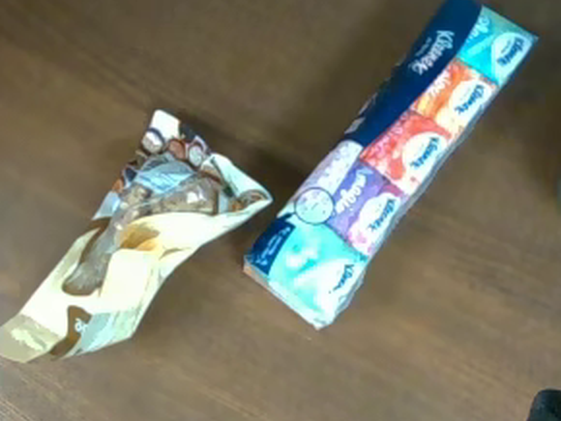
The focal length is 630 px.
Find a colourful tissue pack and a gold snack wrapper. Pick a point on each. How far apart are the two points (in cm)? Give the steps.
Colourful tissue pack: pixel (318, 244), depth ~ 42.0 cm
Gold snack wrapper: pixel (180, 197), depth ~ 43.8 cm
Gap across the image ~ 9.7 cm
Depth gap = 43.8 - 42.0 = 1.8 cm
Straight-line distance = sqrt(gap across the image**2 + depth gap**2) = sqrt(9.7**2 + 1.8**2) = 9.9 cm
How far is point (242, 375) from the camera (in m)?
0.459
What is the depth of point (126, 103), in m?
0.515
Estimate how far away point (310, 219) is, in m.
0.425
